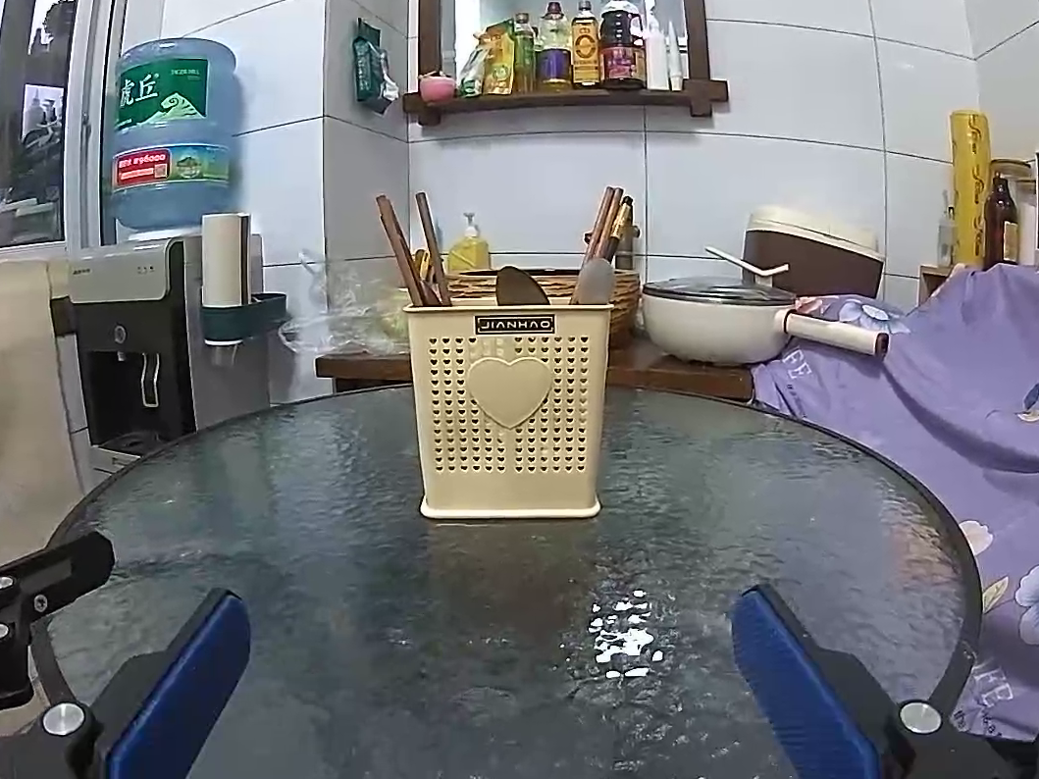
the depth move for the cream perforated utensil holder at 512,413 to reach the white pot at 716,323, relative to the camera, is farther
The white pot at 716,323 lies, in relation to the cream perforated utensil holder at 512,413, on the right side of it in the image.
